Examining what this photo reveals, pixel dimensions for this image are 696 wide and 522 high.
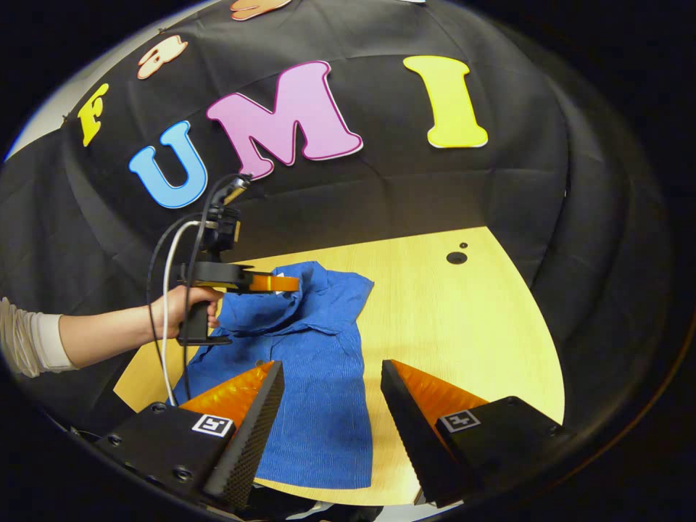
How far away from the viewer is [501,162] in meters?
0.475

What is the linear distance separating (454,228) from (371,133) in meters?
0.402

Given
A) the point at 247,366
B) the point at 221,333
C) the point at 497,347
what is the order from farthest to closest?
the point at 221,333, the point at 247,366, the point at 497,347

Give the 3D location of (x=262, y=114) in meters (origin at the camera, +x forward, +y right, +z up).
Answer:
(0.434, -0.193, 0.407)

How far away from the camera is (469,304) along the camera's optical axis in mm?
424

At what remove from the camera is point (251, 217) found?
68.7 centimetres

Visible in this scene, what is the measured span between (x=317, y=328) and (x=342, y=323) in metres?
0.050

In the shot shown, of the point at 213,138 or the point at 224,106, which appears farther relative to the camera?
the point at 213,138

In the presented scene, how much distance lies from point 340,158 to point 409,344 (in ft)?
1.617

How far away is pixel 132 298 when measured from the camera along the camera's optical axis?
2.437ft

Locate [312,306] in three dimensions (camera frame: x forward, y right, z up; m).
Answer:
(0.521, -0.080, -0.118)

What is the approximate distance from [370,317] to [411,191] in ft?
1.250

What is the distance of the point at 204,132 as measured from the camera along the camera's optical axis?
46.4 centimetres

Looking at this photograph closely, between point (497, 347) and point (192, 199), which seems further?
point (192, 199)

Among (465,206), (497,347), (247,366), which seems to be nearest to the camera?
(497,347)

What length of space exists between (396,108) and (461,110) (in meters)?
0.163

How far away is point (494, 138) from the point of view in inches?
16.90

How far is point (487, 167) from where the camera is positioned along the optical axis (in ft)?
1.628

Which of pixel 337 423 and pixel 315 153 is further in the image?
pixel 315 153

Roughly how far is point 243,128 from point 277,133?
0.319 ft

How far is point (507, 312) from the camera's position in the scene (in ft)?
1.225

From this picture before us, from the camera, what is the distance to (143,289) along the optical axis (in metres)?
0.790

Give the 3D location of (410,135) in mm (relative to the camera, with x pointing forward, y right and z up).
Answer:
(460, 155, 333)
